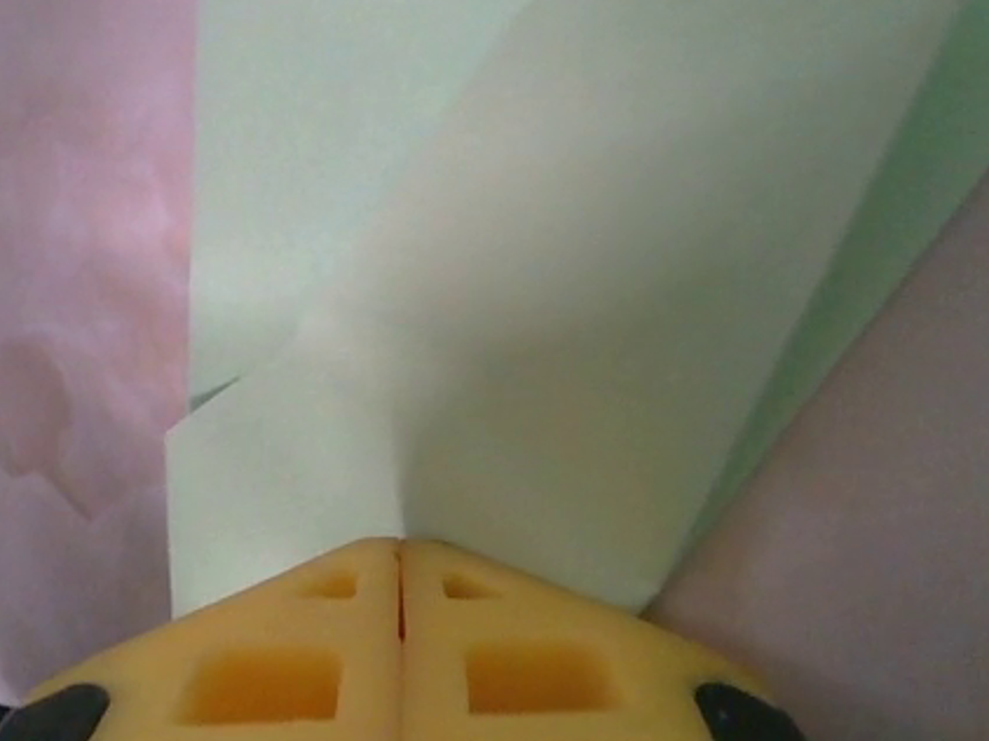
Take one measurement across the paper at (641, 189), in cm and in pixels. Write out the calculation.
Physical span: about 3.9 cm
Opposite edges: (464, 50), (843, 348)
Span in pixels = sqrt((843 - 464)^2 + (348 - 50)^2) = 482 px
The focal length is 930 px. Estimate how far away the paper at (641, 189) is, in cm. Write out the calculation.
Distance = focal length * physical span / span in pixels = 930 * 3.9 / 482 = 7.5 cm
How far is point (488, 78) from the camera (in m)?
0.079
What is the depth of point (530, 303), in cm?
7.8
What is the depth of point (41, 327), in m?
0.146
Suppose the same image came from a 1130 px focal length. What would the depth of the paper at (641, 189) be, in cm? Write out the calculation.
Distance = focal length * physical span / span in pixels = 1130 * 3.9 / 482 = 9.1 cm
